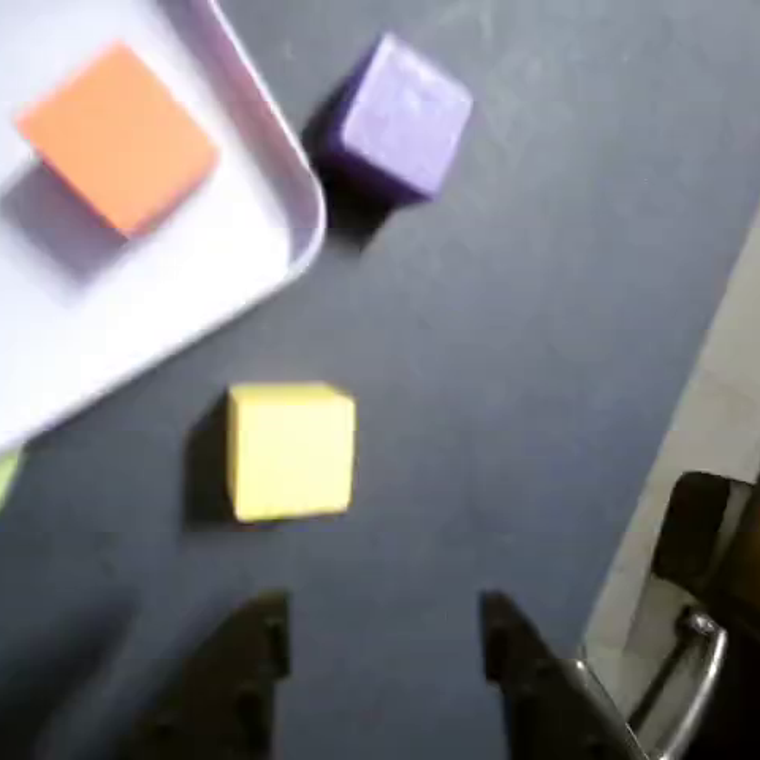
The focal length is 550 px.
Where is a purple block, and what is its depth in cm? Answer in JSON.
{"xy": [402, 116], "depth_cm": 10.9}
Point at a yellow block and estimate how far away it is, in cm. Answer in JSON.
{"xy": [290, 450], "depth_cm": 11.2}
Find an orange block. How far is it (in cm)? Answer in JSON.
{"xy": [119, 136], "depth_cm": 8.8}
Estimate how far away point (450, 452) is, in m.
0.15
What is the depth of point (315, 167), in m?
0.12
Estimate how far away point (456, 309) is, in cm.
14.4
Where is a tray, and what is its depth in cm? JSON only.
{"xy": [94, 317], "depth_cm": 11.3}
